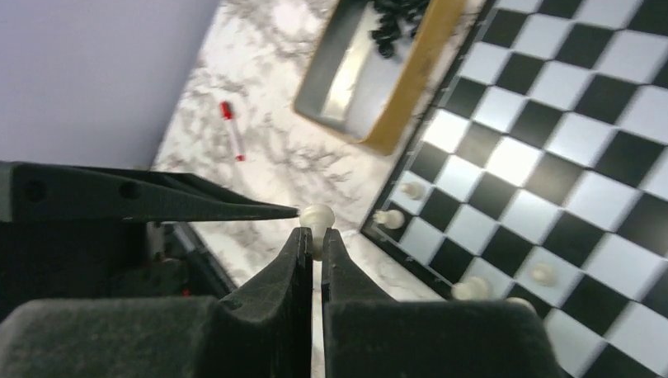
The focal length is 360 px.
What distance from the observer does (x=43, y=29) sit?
52.9 cm

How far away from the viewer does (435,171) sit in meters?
0.319

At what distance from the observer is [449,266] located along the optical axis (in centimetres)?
30.1

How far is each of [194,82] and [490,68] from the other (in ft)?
1.682

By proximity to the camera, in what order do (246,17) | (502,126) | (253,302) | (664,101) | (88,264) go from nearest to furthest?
(253,302) < (88,264) < (664,101) < (502,126) < (246,17)

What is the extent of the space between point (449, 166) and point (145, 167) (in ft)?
2.115

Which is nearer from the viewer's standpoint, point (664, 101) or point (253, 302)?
point (253, 302)

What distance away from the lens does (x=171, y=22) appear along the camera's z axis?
2.075ft

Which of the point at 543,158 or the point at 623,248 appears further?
the point at 543,158

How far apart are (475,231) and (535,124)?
0.095m

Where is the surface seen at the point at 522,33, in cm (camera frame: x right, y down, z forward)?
(15.4, -12.7, 29.1)

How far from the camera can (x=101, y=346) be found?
0.032 meters

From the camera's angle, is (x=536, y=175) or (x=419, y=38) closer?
(x=536, y=175)

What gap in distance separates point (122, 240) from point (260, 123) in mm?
345

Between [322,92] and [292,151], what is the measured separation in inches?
3.32

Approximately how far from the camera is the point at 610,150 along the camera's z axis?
24.4 centimetres

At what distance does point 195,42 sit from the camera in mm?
675

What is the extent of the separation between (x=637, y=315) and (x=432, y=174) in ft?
0.556

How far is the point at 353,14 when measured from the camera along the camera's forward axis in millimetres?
403

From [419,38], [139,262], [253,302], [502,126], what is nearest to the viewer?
[253,302]

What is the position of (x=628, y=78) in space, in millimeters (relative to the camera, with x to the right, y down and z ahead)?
(202, -75, 244)

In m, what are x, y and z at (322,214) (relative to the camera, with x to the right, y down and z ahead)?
(-0.005, 0.012, 0.161)

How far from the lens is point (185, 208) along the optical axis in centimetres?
16.4
